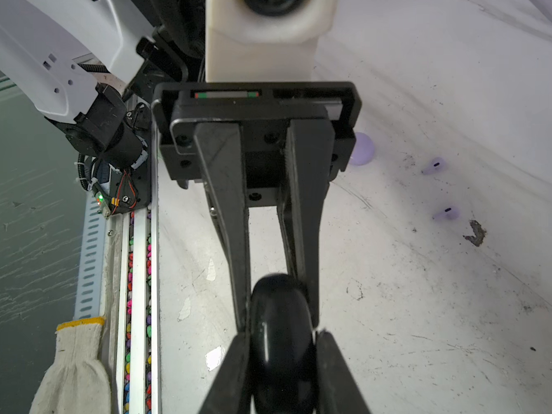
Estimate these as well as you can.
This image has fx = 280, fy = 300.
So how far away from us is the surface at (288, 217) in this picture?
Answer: Somewhere near 5.9 in.
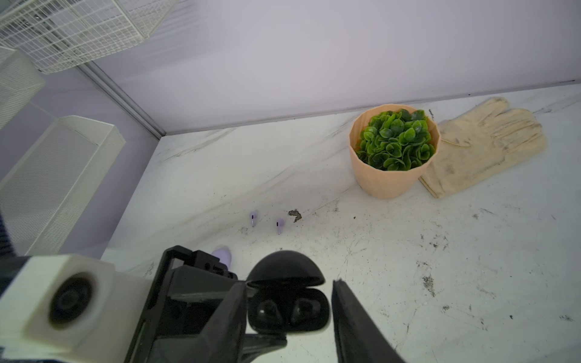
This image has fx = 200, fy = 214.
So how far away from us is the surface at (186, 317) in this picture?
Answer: Somewhere near 5.8 in.
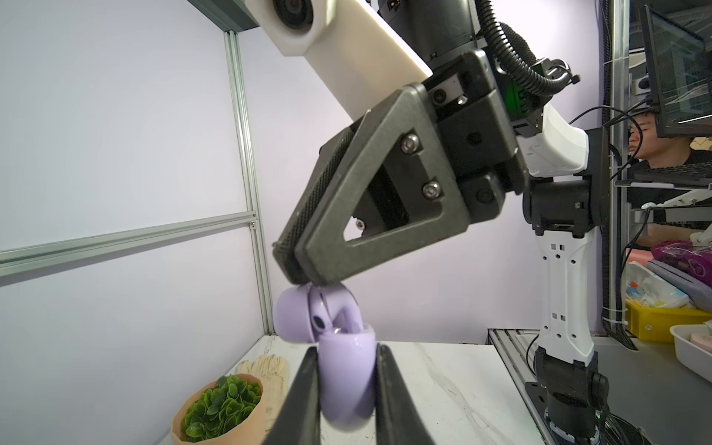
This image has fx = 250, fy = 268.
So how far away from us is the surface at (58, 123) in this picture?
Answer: Somewhere near 15.8 in.
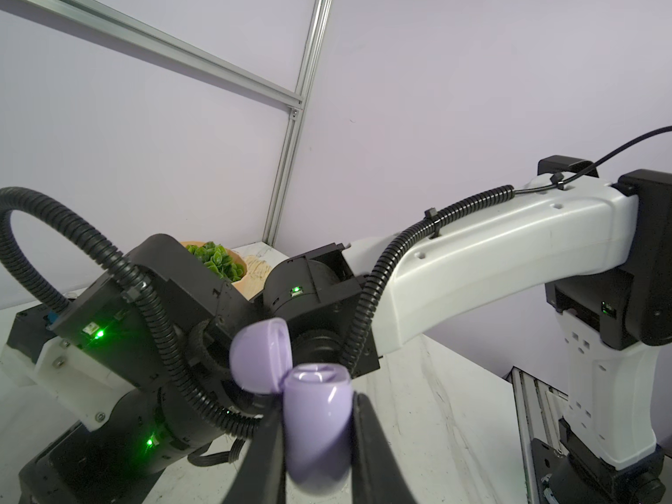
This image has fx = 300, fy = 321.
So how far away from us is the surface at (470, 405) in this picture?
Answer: Somewhere near 21.7 in.
